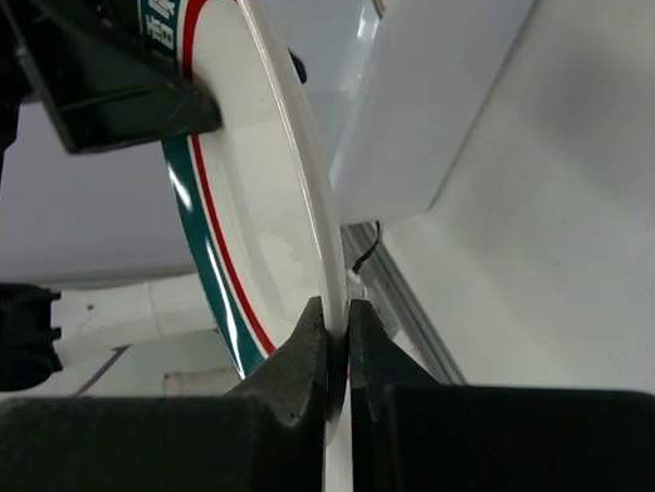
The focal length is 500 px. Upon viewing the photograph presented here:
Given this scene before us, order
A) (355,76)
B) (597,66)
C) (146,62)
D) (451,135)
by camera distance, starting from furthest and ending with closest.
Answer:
(355,76) → (451,135) → (597,66) → (146,62)

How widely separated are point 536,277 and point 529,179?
0.08m

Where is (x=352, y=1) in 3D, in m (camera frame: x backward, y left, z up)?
(-0.591, -0.031, 0.298)

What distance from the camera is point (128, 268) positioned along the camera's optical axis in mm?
858

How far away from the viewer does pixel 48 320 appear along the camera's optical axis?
49.6 cm

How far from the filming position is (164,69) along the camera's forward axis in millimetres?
210

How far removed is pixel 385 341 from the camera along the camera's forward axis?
0.338 feet

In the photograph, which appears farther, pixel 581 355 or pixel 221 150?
pixel 581 355

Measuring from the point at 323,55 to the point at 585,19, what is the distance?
1.162 feet

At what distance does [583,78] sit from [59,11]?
0.33 m

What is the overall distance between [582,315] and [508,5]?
238mm

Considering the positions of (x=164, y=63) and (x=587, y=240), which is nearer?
(x=164, y=63)

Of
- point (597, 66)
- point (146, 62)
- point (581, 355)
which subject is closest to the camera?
point (146, 62)

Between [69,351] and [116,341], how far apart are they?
1.68 inches

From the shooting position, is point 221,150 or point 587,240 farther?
point 587,240

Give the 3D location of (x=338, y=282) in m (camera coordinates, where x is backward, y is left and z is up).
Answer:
(-0.116, -0.003, -0.008)

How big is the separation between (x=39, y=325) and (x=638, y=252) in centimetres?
51.8

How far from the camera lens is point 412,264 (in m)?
0.55

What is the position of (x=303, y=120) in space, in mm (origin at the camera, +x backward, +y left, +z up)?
(-107, 5, 27)

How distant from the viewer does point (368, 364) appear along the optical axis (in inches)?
3.57

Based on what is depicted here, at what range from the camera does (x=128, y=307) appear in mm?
516

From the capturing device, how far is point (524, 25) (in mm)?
388

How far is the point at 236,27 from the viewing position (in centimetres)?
15.5
